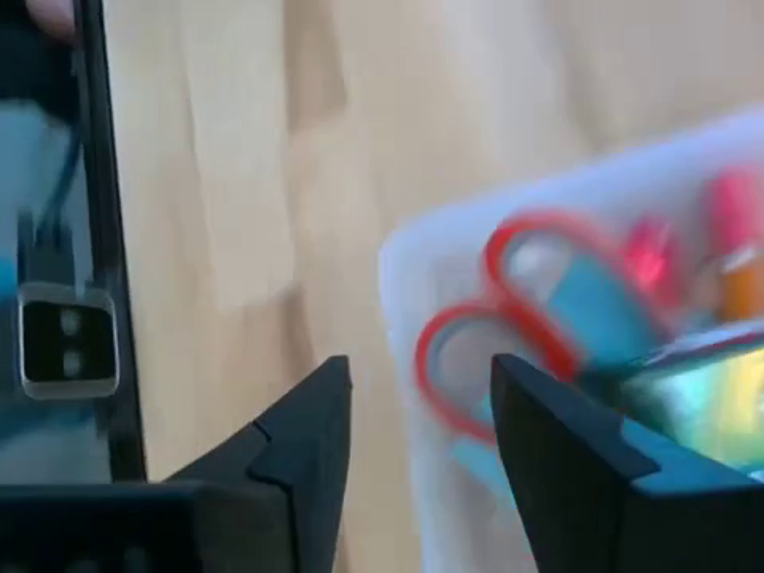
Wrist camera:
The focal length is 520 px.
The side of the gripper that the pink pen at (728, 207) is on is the right.
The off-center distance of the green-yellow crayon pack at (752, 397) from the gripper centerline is 9 centimetres right.
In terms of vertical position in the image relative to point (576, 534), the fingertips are further up.
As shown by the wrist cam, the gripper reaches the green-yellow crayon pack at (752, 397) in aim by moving down.
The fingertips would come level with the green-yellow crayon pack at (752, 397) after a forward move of 2 centimetres.
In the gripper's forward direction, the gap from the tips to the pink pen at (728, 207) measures 6 centimetres.
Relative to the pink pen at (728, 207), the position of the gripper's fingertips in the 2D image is lower.
